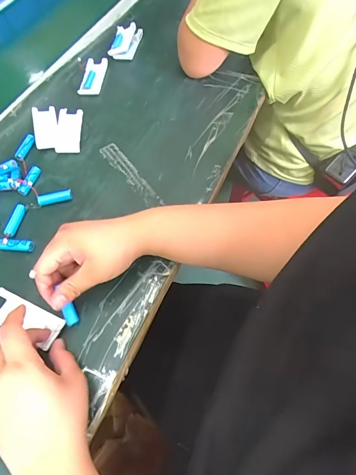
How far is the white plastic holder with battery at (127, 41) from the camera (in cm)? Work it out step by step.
Edge pixels: (133, 22), (119, 60)
True span ≈ 8.9 cm
Apparent span = √((133 - 119)² + (60 - 22)²) = 40 px
Focal length ≈ 330 px
Depth = focal length × true span / apparent span = 330 × 8.9 / 40 = 73.4 cm
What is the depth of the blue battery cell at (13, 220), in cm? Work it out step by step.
Edge pixels: (23, 204), (6, 237)
True span ≈ 5.4 cm
Apparent span = √((23 - 6)² + (237 - 204)²) = 37 px
Depth = focal length × true span / apparent span = 330 × 5.4 / 37 = 48.2 cm
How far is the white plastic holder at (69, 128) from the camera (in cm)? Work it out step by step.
Edge pixels: (66, 108), (61, 153)
True span ≈ 7.9 cm
Apparent span = √((66 - 61)² + (153 - 108)²) = 45 px
Depth = focal length × true span / apparent span = 330 × 7.9 / 45 = 57.9 cm
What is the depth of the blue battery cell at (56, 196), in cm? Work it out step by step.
Edge pixels: (37, 201), (72, 194)
True span ≈ 5.4 cm
Apparent span = √((72 - 37)² + (201 - 194)²) = 36 px
Depth = focal length × true span / apparent span = 330 × 5.4 / 36 = 49.5 cm
